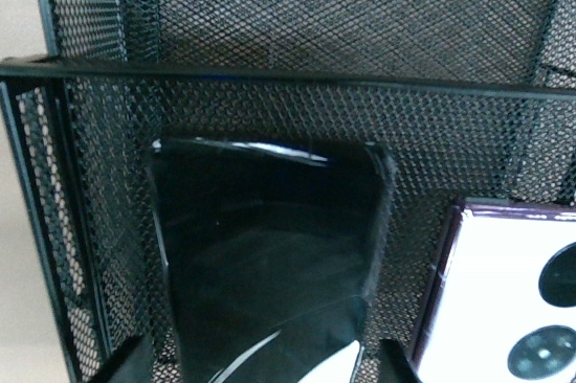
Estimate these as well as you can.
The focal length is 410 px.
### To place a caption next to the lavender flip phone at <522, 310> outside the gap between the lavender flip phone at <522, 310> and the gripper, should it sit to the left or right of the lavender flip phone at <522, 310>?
right

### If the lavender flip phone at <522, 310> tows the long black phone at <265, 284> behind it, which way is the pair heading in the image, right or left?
right

